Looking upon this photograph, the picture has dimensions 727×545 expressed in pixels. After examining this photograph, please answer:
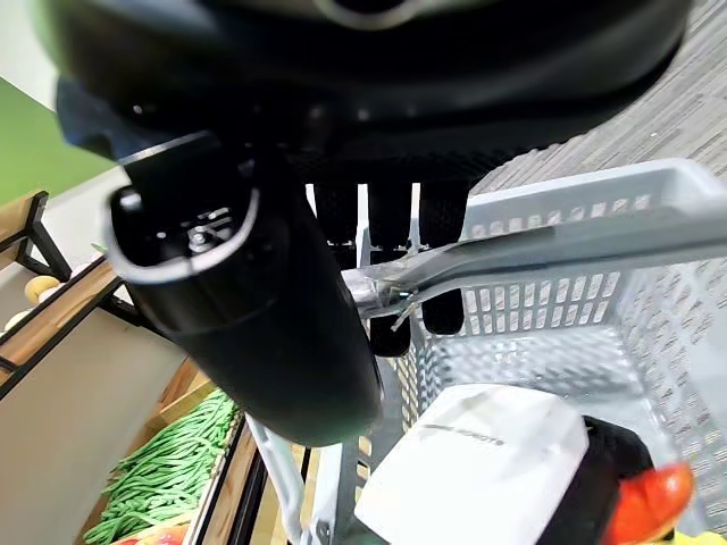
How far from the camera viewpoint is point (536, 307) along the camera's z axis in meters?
0.364

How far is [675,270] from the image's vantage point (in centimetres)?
26.6

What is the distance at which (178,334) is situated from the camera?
56mm

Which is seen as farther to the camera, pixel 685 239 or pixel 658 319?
pixel 658 319

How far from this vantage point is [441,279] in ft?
0.318

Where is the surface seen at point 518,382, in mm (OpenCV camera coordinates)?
(169, 107, 370)

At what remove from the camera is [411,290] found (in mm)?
98

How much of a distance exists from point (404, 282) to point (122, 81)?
0.074 metres

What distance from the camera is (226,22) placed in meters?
0.040

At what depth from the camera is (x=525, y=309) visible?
377 mm

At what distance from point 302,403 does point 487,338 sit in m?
0.342

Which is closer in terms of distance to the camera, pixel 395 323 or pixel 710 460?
pixel 395 323

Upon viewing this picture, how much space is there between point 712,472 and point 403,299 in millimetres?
298

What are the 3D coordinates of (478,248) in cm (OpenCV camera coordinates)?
(3.5, -1.0, 10.2)

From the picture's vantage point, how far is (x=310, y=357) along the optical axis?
63 millimetres

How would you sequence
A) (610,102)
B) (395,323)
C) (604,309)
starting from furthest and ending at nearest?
1. (604,309)
2. (395,323)
3. (610,102)

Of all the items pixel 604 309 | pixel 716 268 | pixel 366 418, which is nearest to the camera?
pixel 366 418

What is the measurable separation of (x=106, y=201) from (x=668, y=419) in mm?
390

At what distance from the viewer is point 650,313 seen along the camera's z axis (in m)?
0.300

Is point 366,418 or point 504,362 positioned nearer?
point 366,418

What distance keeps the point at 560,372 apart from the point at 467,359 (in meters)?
0.092

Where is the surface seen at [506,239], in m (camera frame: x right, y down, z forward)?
(0.043, -0.013, 0.103)

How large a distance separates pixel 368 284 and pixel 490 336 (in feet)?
1.025
